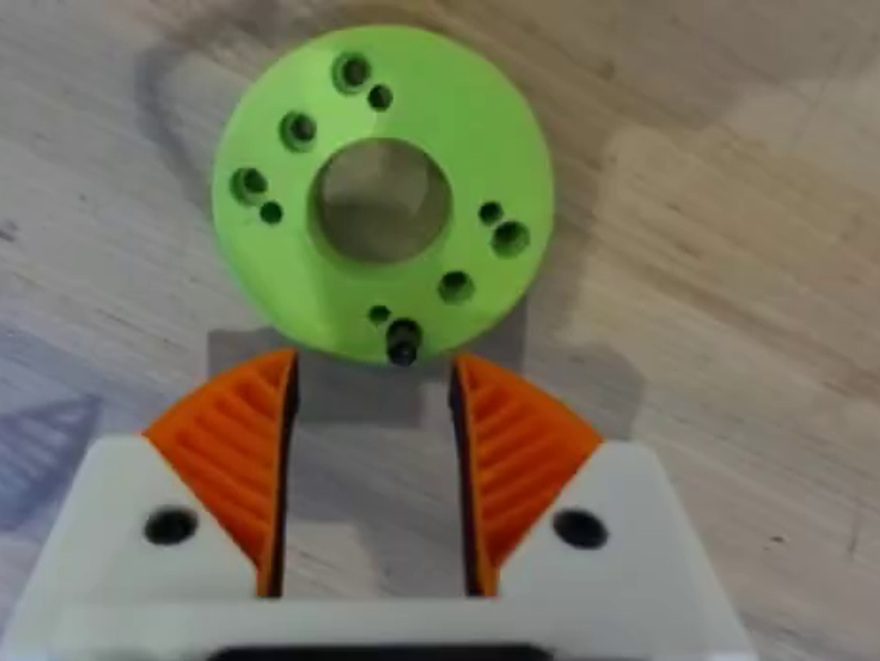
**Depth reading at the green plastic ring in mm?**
172 mm.

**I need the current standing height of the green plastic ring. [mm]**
19 mm.

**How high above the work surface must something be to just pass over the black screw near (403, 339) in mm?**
17 mm.

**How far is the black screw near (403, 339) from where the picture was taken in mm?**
196 mm.

